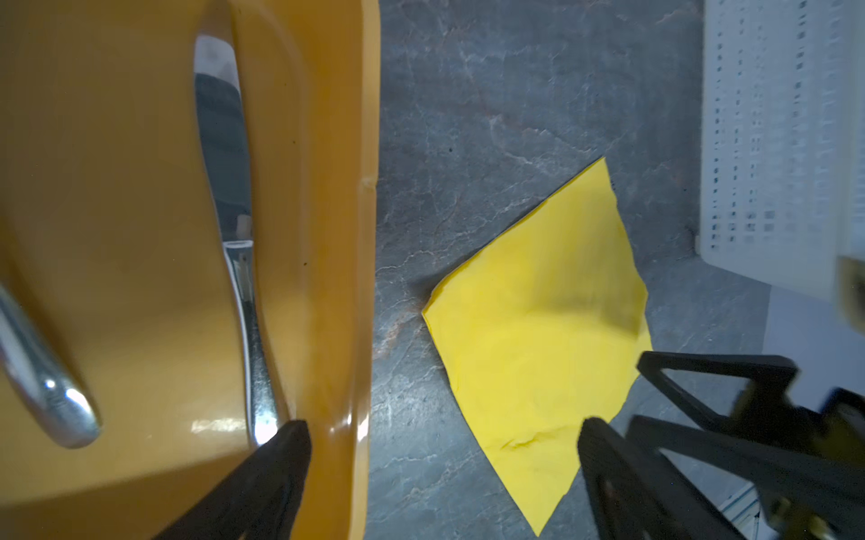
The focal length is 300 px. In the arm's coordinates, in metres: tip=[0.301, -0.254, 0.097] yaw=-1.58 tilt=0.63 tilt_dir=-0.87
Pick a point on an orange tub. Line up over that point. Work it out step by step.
Orange tub: pixel (117, 187)
Spot straight below the gripper: (361, 355)
Gap right in the picture ≈ -0.092 m
Gap up in the picture ≈ 0.077 m
Picture right, in the arm's axes = (cos(yaw), sin(yaw)) = (cos(-1.58), sin(-1.58)) = (-0.009, -1.000)
Picture up, in the arm's axes = (-sin(yaw), cos(yaw)) = (1.000, -0.009)
Move = gap right · picture right + gap up · picture up = -0.092 · (-0.009, -1.000) + 0.077 · (1.000, -0.009) = (0.078, 0.091) m
New position = tip + move = (0.301, -0.254) + (0.078, 0.091) = (0.379, -0.163) m
Distance to move = √(0.078² + 0.091²) = 0.120 m
Lined up before the move (within 0.02 m)? 0.120 ≥ 0.02, so no
